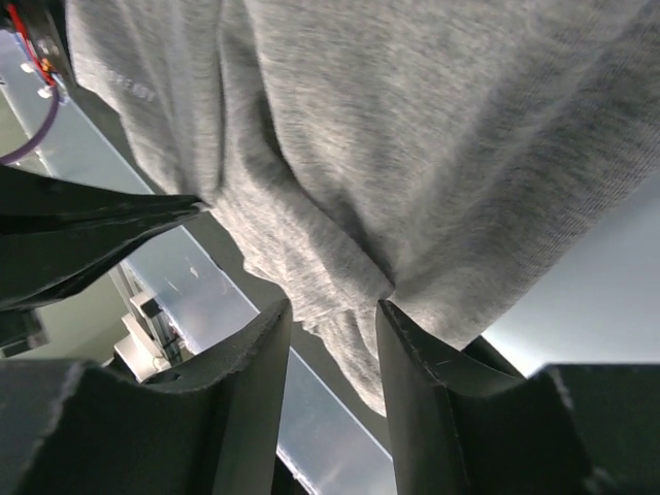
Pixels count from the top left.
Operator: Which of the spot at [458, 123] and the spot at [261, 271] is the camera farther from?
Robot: The spot at [261, 271].
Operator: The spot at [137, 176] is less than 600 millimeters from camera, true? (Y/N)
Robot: Y.
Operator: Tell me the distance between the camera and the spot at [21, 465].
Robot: 31 millimeters.
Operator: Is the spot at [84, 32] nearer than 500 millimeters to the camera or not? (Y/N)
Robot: Y.
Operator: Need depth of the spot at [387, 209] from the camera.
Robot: 141 millimeters.
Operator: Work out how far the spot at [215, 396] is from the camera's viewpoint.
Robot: 65 millimeters.
